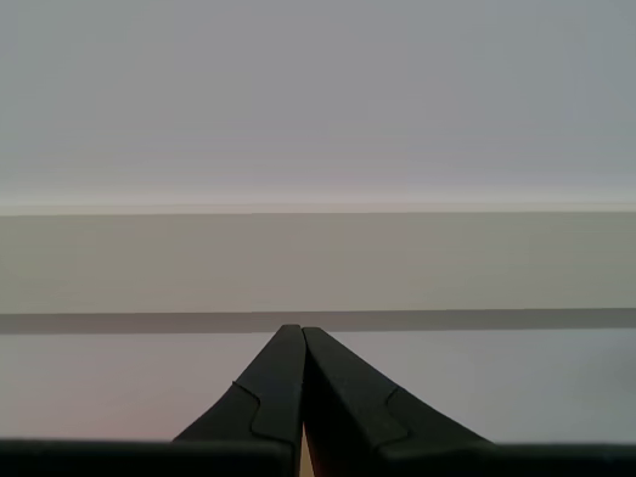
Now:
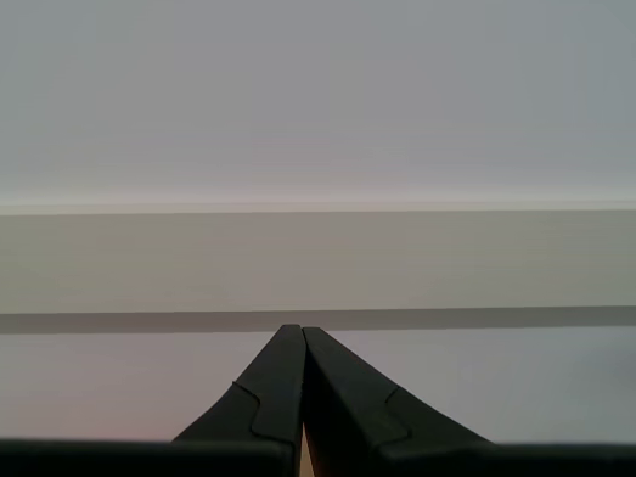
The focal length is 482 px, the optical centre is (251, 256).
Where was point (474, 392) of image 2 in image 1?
[437, 266]
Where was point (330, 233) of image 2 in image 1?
out of view
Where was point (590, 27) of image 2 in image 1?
out of view
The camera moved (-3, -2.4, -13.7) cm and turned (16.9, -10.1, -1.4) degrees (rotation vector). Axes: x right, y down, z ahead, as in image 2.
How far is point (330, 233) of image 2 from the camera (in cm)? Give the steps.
In image 1: out of view, so can't triangulate
Estimated depth ≈ 31.0 cm
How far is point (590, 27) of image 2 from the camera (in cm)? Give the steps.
In image 1: out of view, so can't triangulate
Estimated depth ≈ 28.8 cm
